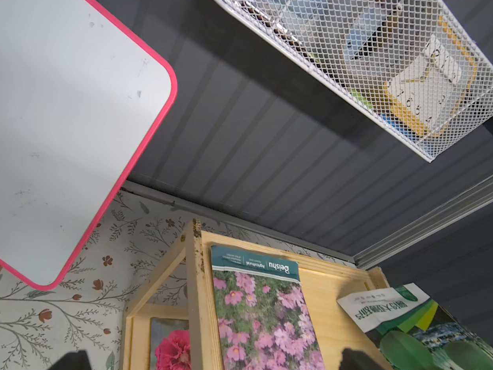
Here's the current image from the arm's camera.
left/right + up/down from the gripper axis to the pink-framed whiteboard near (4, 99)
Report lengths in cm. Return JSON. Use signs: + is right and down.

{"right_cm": -20.7, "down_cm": -6.3}

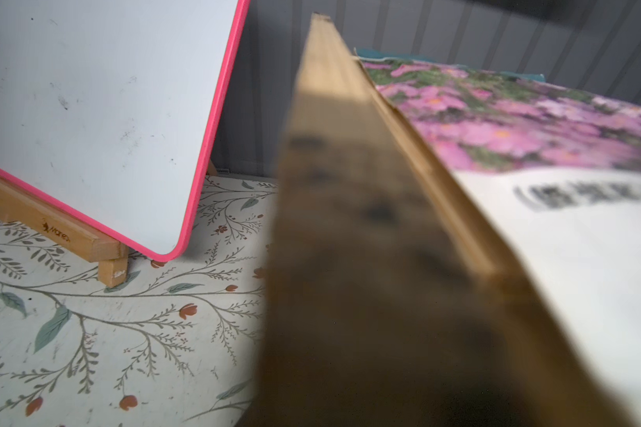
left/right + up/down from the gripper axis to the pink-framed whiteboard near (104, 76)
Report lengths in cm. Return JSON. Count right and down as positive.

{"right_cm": -21.1, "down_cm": -9.5}

